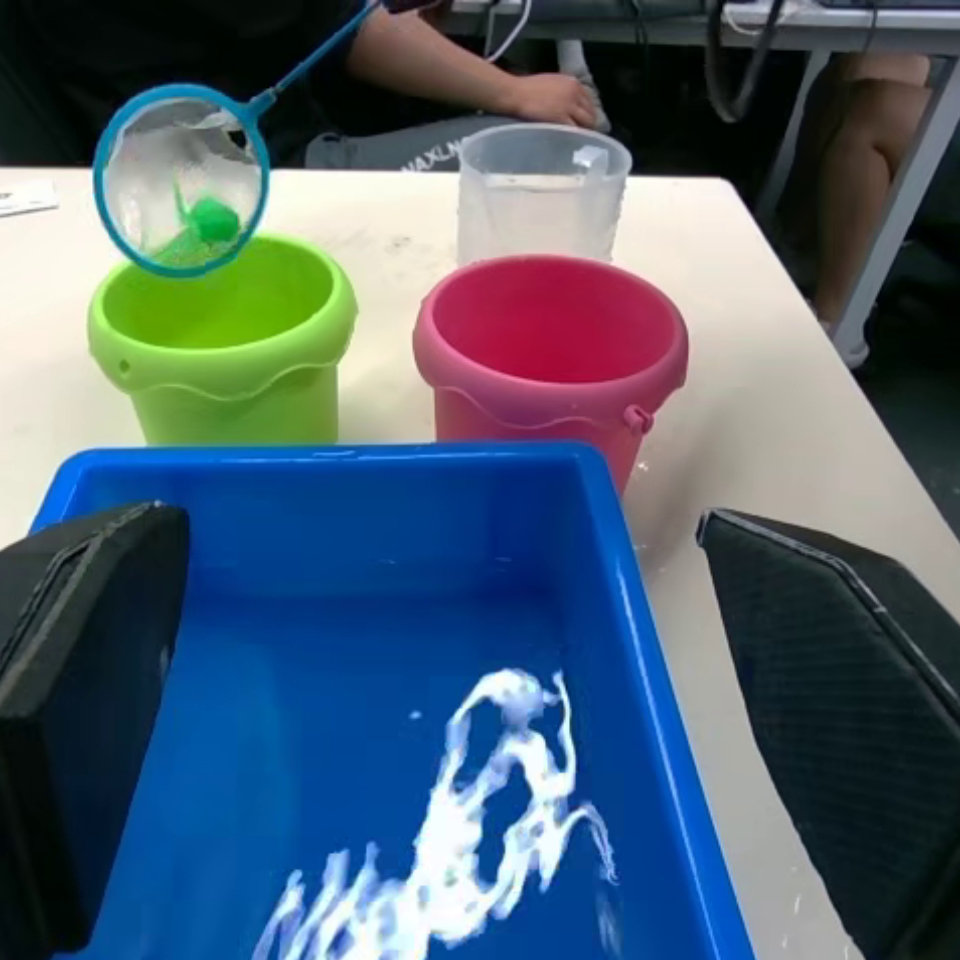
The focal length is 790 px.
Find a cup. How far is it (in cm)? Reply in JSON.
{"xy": [508, 200], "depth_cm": 39.9}
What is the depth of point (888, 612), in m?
0.066
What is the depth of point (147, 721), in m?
0.082
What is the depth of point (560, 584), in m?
0.285
